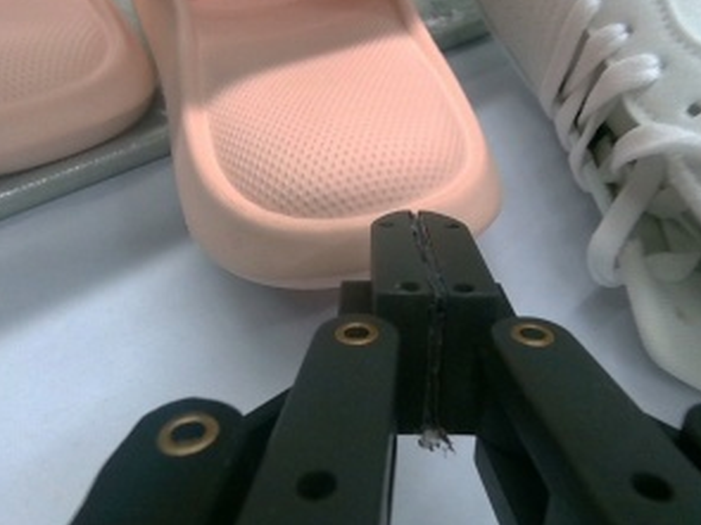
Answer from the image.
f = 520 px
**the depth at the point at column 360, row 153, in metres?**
0.136m

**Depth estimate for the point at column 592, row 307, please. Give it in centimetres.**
16.5cm

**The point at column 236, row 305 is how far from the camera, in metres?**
0.161m

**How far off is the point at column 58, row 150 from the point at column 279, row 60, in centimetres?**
7.7cm

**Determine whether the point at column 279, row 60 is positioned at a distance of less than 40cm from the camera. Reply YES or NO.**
YES

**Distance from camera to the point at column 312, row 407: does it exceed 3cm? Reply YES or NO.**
YES

